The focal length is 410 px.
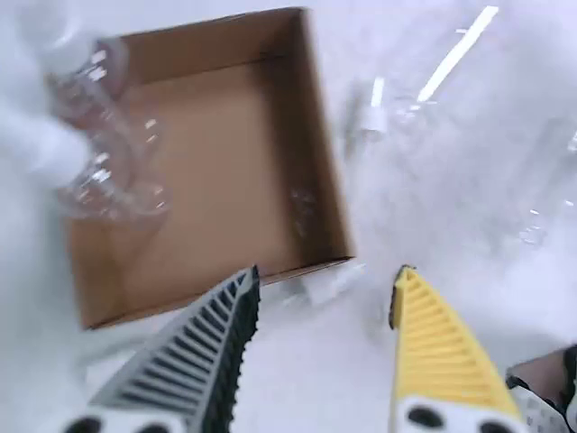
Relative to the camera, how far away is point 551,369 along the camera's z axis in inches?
11.03

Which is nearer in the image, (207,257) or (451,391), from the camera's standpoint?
(451,391)

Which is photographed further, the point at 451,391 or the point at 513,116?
the point at 513,116

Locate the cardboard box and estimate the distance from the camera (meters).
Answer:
(324, 172), 0.260 meters

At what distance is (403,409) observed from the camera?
7.8cm

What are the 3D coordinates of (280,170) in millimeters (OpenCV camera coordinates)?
(1, -29, 283)

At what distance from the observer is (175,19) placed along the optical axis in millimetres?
282

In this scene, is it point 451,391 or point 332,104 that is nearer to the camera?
point 451,391

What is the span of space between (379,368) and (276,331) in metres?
0.074

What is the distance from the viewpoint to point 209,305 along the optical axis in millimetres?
110

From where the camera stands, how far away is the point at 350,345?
27.4cm

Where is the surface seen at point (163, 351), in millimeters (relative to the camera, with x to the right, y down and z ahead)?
(-26, 31, 93)

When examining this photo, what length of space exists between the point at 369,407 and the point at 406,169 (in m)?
0.161

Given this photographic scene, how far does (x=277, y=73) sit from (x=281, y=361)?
7.71 inches

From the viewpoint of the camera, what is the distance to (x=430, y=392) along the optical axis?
8.3 centimetres

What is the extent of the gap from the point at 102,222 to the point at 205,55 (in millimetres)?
128

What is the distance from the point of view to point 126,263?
0.892 feet

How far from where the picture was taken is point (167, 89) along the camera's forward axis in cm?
28.2
